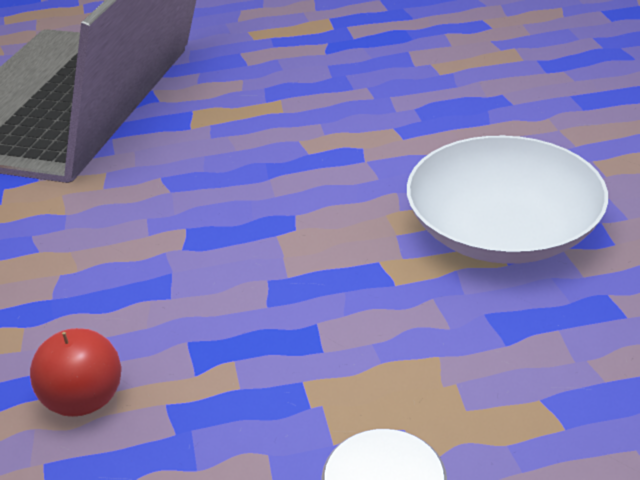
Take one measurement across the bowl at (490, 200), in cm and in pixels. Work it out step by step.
True size ~ 17.2 cm
Opposite edges: (409, 200), (607, 200)
Size in pixels = 607 - 409 = 198 px
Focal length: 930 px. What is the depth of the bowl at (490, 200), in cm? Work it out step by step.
Distance from the camera = focal length * true size / size in pixels = 930 * 17.2 / 198 = 80.8 cm
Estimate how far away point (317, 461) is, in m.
0.661
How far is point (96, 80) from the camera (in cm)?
90.0
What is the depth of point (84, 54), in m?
0.844
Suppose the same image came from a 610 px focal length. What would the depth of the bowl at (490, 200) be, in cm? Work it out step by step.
Distance from the camera = focal length * true size / size in pixels = 610 * 17.2 / 198 = 53.0 cm
